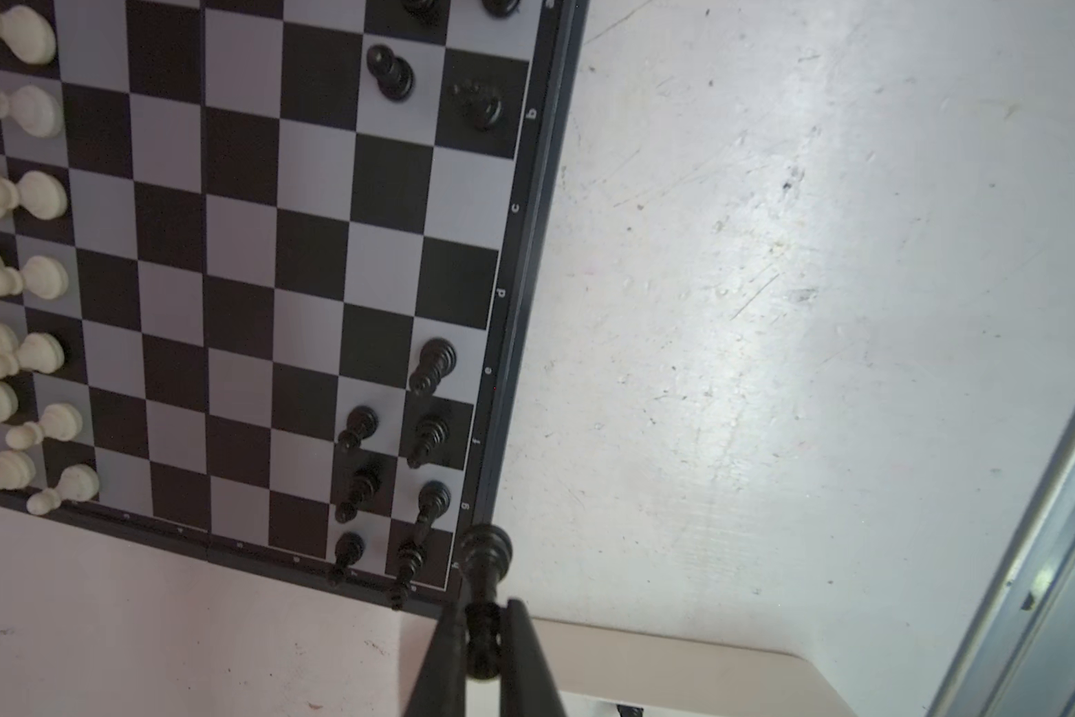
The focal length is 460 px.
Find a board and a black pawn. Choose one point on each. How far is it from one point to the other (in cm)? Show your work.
Board: at (297, 226), depth: about 16.8 cm
Black pawn: at (388, 68), depth: about 13.5 cm
Offset across the image: about 5.2 cm
Depth offset = 16.8 - 13.5 = 3.3 cm
Total distance = sqrt(offset across the image^2 + depth offset^2) = sqrt(5.2^2 + 3.3^2) = 6.2 cm
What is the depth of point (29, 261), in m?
0.181
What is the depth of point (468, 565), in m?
0.106
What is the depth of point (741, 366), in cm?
18.2
